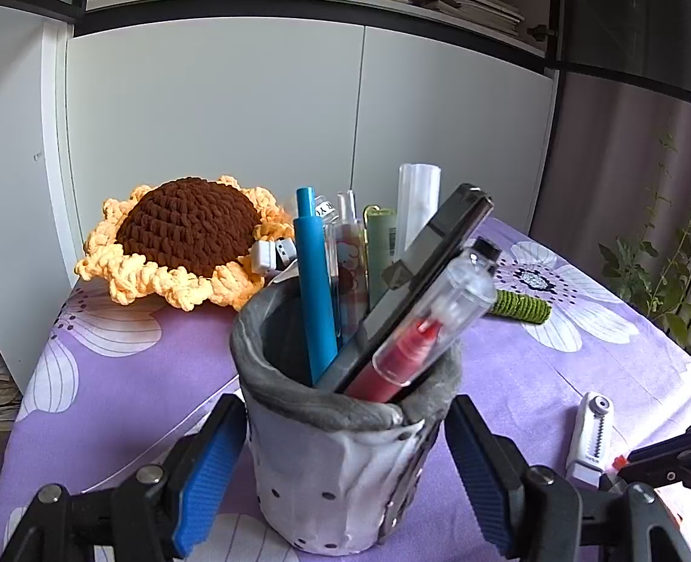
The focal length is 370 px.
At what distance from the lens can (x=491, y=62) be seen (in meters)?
0.658

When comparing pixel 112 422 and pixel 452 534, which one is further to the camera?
pixel 112 422

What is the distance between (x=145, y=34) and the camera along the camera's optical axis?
0.431 m

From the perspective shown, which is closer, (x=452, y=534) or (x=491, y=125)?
(x=452, y=534)

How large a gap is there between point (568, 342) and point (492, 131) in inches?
24.56

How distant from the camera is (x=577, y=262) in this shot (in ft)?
2.723

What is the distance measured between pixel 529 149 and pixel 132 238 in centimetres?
88.0

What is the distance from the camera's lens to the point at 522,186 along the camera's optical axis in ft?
2.806

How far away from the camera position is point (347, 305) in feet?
0.392

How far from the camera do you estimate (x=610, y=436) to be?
0.548 feet

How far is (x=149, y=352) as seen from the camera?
0.753 feet

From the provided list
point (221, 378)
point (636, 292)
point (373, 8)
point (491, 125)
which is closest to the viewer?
point (221, 378)

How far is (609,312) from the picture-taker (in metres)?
0.332

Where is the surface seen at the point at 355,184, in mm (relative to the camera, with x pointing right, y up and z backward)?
(19, 187, -701)

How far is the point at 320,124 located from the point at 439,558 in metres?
0.640

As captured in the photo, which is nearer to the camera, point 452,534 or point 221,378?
point 452,534

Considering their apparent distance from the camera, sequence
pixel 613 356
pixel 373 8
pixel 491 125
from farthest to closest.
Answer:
pixel 491 125 → pixel 373 8 → pixel 613 356

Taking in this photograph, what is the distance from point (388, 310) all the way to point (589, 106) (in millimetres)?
982

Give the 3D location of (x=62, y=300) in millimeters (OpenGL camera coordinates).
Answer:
(-500, -25, -517)

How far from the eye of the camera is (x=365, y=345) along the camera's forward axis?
0.310 ft

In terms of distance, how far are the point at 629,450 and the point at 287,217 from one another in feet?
1.089

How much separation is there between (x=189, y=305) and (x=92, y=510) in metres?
0.181

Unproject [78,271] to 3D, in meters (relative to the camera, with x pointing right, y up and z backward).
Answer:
(-0.207, 0.011, -0.234)
